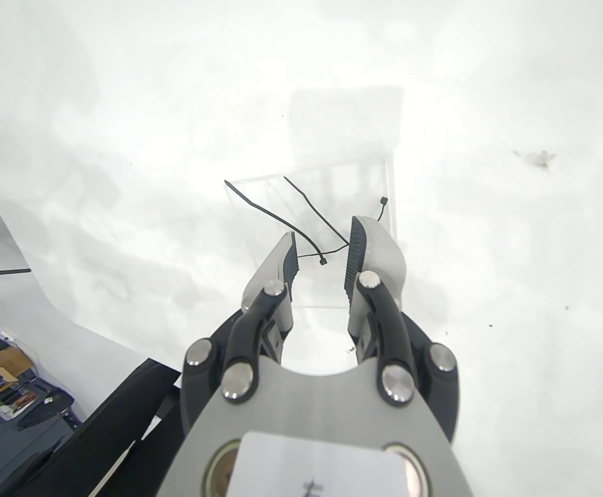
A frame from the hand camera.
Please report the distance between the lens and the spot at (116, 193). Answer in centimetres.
19.9 cm.
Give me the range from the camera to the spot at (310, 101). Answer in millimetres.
129 mm.
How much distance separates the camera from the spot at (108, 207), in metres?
0.210 m.
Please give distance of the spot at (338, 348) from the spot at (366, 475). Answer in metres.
0.181 m.
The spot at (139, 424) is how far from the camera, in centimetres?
63.0 cm.
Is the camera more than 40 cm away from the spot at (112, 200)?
No.
